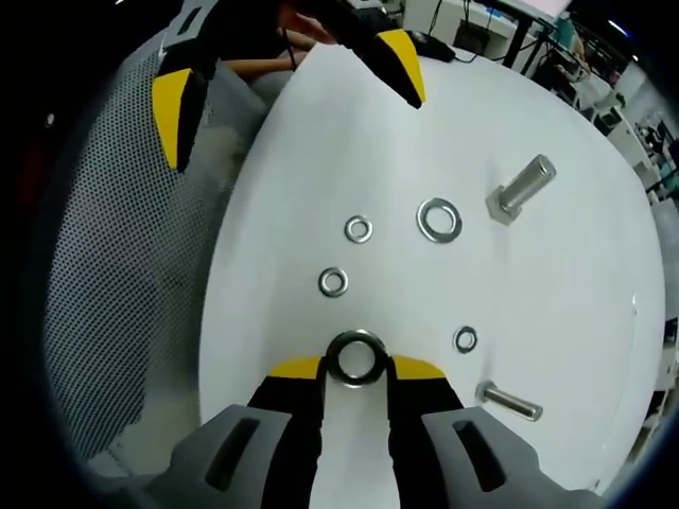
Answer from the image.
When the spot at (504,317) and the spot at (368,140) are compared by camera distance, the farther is the spot at (368,140).
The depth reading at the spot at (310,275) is 147 mm.
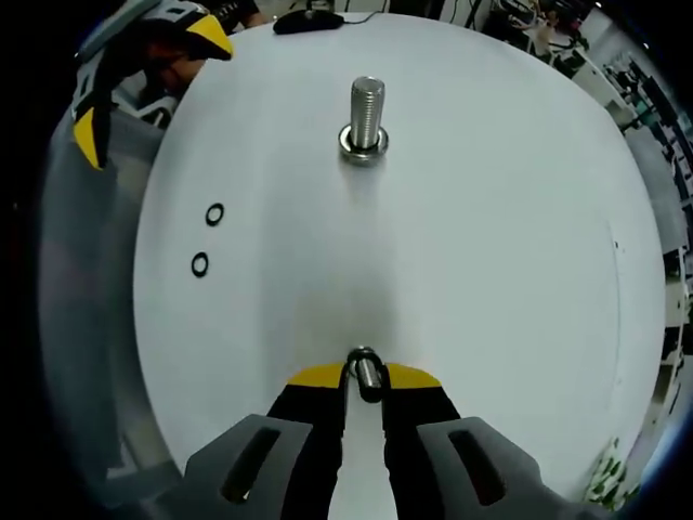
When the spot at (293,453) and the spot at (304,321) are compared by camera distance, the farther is the spot at (304,321).
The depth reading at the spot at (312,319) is 140 mm.
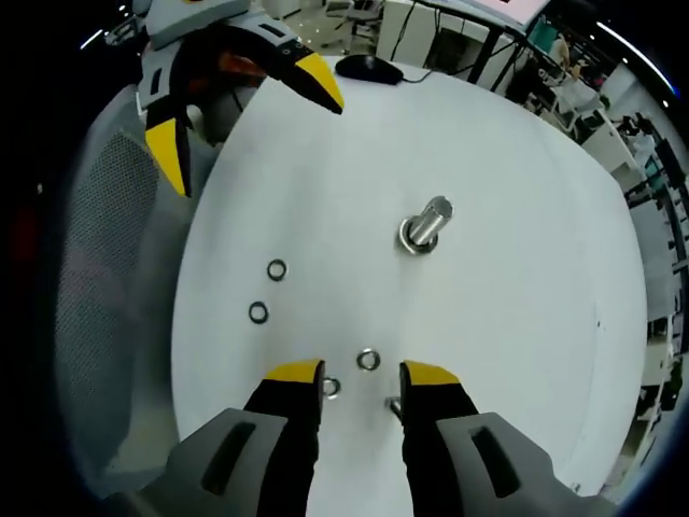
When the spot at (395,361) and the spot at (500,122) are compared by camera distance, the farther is the spot at (500,122).
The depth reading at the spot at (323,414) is 158 mm.
